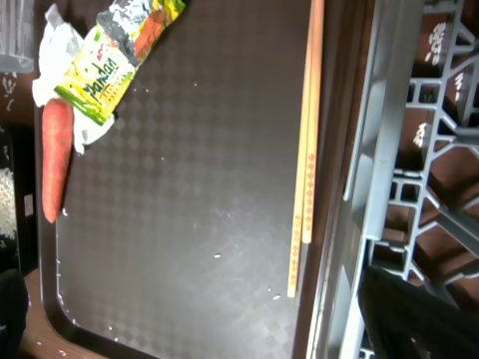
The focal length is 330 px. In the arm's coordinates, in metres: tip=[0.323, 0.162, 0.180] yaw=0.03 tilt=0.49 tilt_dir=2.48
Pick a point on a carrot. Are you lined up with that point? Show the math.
Carrot: pixel (57, 121)
Where the gripper would land: (282, 194)
Error right in the image ≈ -0.212 m
Error up in the image ≈ 0.062 m
Image right, in the arm's axes = (cos(yaw), sin(yaw)) = (cos(0.03), sin(0.03)) = (1.000, 0.030)
Image up, in the arm's axes = (-sin(yaw), cos(yaw)) = (-0.030, 1.000)
Move = error right * image right + error up * image up = -0.212 * (1.000, 0.030) + 0.062 * (-0.030, 1.000) = (-0.214, 0.056) m
Target = tip + move = (0.323, 0.162) + (-0.214, 0.056) = (0.109, 0.218) m
Distance to move = sqrt((-0.214)^2 + 0.056^2) = 0.221 m
Lined up (within 0.02 m)? 0.221 >= 0.02, so no
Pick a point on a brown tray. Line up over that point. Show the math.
Brown tray: pixel (164, 253)
Where the gripper would land: (282, 194)
Error right in the image ≈ -0.112 m
Error up in the image ≈ -0.068 m
Image right, in the arm's axes = (cos(yaw), sin(yaw)) = (cos(0.03), sin(0.03)) = (1.000, 0.030)
Image up, in the arm's axes = (-sin(yaw), cos(yaw)) = (-0.030, 1.000)
Move = error right * image right + error up * image up = -0.112 * (1.000, 0.030) + (-0.068) * (-0.030, 1.000) = (-0.110, -0.071) m
Target = tip + move = (0.323, 0.162) + (-0.110, -0.071) = (0.213, 0.091) m
Distance to move = sqrt((-0.110)^2 + (-0.071)^2) = 0.131 m
Lined up before moving (within 0.02 m)? 0.131 >= 0.02, so no
